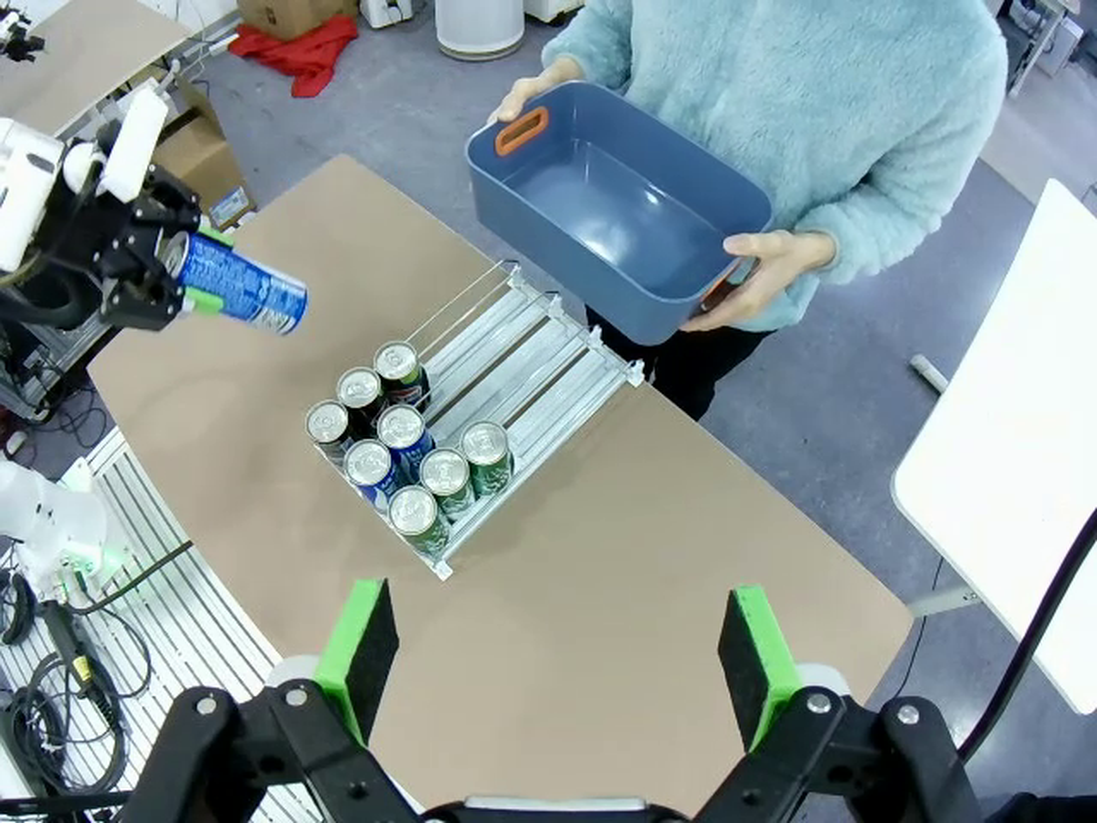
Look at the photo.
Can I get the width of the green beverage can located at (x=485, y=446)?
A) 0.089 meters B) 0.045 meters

B)

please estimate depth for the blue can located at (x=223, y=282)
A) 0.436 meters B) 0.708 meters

A)

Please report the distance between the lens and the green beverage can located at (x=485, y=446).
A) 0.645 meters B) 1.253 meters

A)

